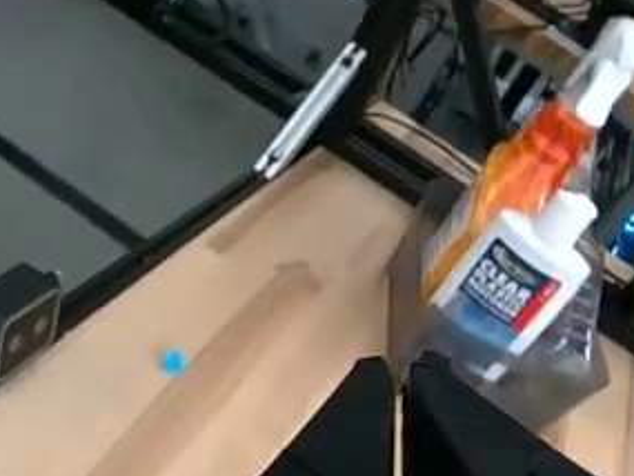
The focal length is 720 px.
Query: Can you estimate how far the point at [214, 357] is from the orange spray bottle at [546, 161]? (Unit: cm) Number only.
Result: 25.5
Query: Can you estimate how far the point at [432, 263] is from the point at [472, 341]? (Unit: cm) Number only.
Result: 8.0
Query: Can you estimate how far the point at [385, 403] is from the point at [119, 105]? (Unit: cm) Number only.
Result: 228.9
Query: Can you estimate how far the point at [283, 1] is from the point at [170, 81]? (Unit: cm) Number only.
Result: 74.2
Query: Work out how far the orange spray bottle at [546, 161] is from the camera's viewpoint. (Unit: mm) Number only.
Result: 487
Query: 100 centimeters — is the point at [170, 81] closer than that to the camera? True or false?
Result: False
